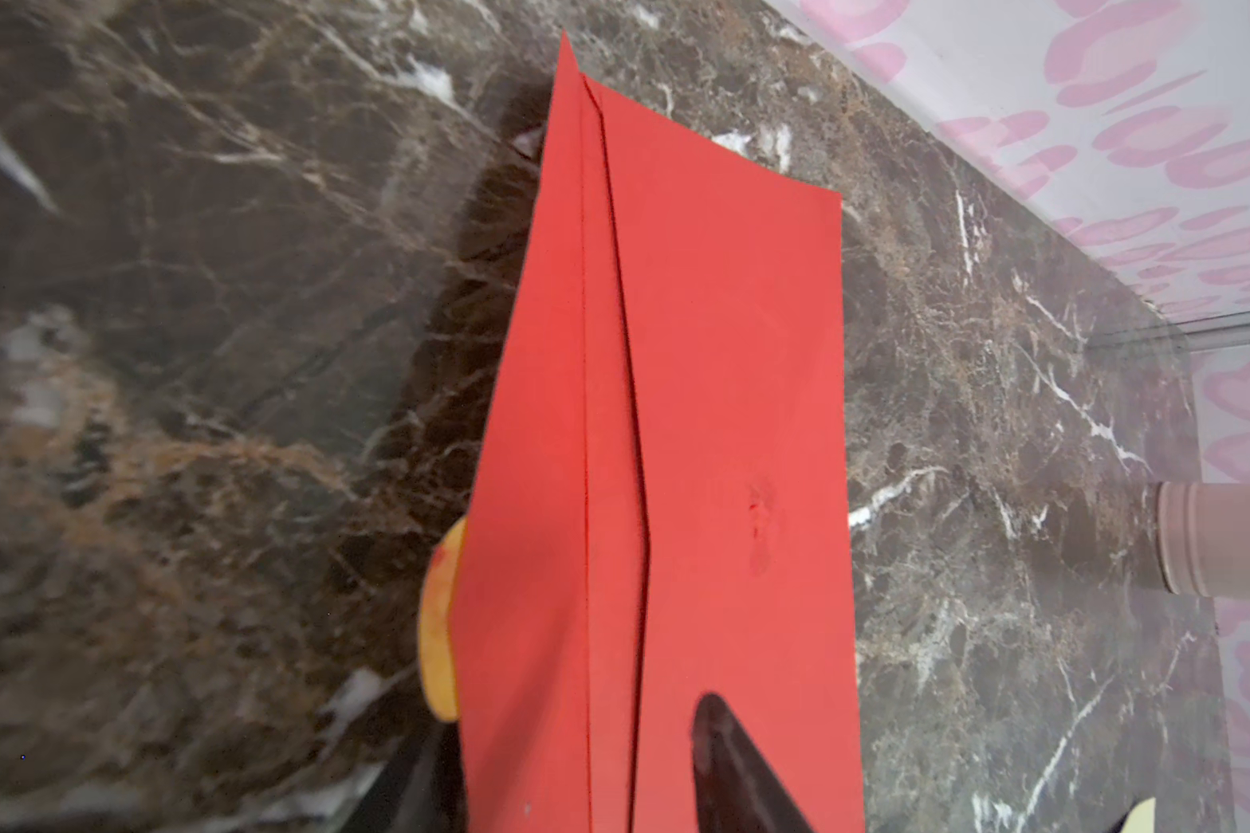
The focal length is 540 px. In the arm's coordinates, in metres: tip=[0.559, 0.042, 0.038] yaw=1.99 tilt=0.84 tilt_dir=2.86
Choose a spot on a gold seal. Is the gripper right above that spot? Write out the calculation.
Gold seal: at (438, 623)
Spot straight below the gripper: (536, 699)
Offset right in the picture ≈ -0.020 m
Offset up in the picture ≈ 0.017 m
Picture right, in the arm's axes = (cos(yaw), sin(yaw)) = (cos(1.99), sin(1.99)) = (-0.407, 0.913)
Picture up, in the arm's axes = (-sin(yaw), cos(yaw)) = (-0.913, -0.407)
Move = offset right × picture right + offset up × picture up = -0.020 × (-0.407, 0.913) + 0.017 × (-0.913, -0.407) = (-0.007, -0.025) m
New position = tip + move = (0.559, 0.042) + (-0.007, -0.025) = (0.552, 0.017) m
Length of the move = √((-0.007)² + (-0.025)²) = 0.026 m
Lined up (within 0.02 m)? 0.026 ≥ 0.02, so no
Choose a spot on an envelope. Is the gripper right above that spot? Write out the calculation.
Envelope: at (725, 360)
Spot straight below the gripper: (536, 699)
Offset right in the picture ≈ 0.058 m
Offset up in the picture ≈ 0.073 m
Picture right, in the arm's axes = (cos(yaw), sin(yaw)) = (cos(1.99), sin(1.99)) = (-0.407, 0.913)
Picture up, in the arm's axes = (-sin(yaw), cos(yaw)) = (-0.913, -0.407)
Move = offset right × picture right + offset up × picture up = 0.058 × (-0.407, 0.913) + 0.073 × (-0.913, -0.407) = (-0.090, 0.023) m
New position = tip + move = (0.559, 0.042) + (-0.090, 0.023) = (0.469, 0.065) m
Length of the move = √((-0.090)² + 0.023²) = 0.093 m
Lined up (within 0.02 m)? 0.093 ≥ 0.02, so no
